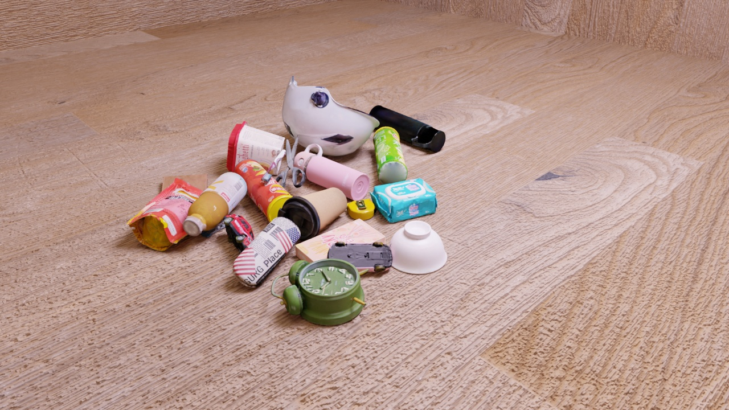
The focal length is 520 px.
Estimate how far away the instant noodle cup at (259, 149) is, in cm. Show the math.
Edge pixels: (228, 145), (284, 145)
Actual span across the view ≈ 13.8 cm
Span in pixels = 284 - 228 = 56 px
Distance from the camera = focal length × actual span / span in pixels = 520 × 13.8 / 56 = 128.1 cm
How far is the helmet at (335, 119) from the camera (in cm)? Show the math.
Edge pixels: (285, 91), (366, 140)
Actual span across the view ≈ 24.5 cm
Span in pixels = √((366 - 285)² + (140 - 91)²) = 95 px
Distance from the camera = focal length × actual span / span in pixels = 520 × 24.5 / 95 = 134.1 cm
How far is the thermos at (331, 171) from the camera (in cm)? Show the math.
Edge pixels: (297, 153), (366, 195)
Actual span across the view ≈ 18.7 cm
Span in pixels = √((366 - 297)² + (195 - 153)²) = 81 px
Distance from the camera = focal length × actual span / span in pixels = 520 × 18.7 / 81 = 120.0 cm
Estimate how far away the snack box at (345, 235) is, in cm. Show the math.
Edge pixels: (296, 254), (378, 231)
Actual span across the view ≈ 16.5 cm
Span in pixels = √((378 - 296)² + (254 - 231)²) = 85 px
Distance from the camera = focal length × actual span / span in pixels = 520 × 16.5 / 85 = 100.9 cm
